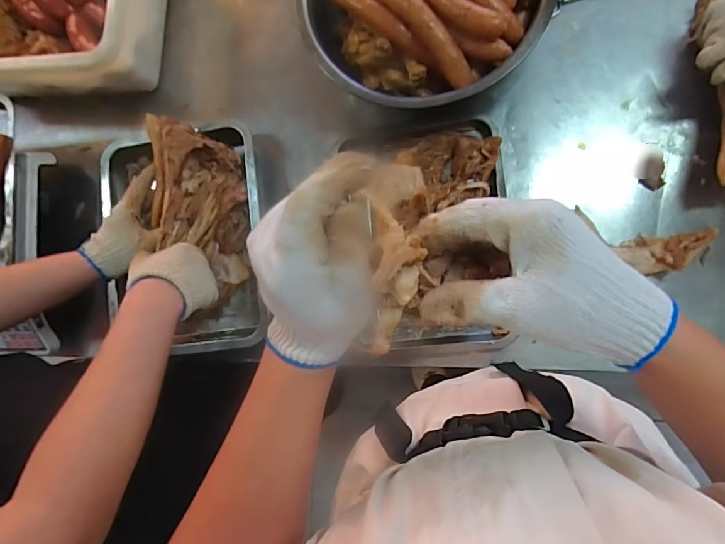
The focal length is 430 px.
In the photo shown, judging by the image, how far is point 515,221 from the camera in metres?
0.237

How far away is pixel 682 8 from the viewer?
596 mm

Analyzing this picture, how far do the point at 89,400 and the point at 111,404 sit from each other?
0.059 feet

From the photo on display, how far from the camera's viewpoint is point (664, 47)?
59.5 cm

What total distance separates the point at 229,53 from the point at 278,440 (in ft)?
2.299

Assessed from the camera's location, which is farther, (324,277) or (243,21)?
(243,21)

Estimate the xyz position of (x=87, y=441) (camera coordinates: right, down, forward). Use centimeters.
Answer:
(-23.8, 14.8, 39.1)

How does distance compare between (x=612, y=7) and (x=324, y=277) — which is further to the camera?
(x=612, y=7)

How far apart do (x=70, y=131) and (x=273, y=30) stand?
1.335 ft

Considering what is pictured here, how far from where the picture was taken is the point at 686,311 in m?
0.565

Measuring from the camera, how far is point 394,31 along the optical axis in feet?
1.907

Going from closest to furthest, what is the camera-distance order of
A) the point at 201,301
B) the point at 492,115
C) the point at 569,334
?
1. the point at 569,334
2. the point at 201,301
3. the point at 492,115

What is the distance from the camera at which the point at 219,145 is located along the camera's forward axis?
0.668m

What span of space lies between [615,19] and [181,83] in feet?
2.320

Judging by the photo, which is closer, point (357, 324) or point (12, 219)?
point (357, 324)

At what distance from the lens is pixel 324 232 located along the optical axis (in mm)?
238

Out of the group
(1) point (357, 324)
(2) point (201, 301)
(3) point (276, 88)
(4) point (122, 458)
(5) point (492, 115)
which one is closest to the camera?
(1) point (357, 324)

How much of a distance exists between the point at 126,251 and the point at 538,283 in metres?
0.581

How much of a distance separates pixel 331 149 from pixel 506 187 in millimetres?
287

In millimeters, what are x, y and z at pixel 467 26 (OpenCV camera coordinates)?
(136, -314, 544)

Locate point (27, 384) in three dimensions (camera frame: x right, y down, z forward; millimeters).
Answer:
(-393, 133, 534)

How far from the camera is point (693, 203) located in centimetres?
57.8

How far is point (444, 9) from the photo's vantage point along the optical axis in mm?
547
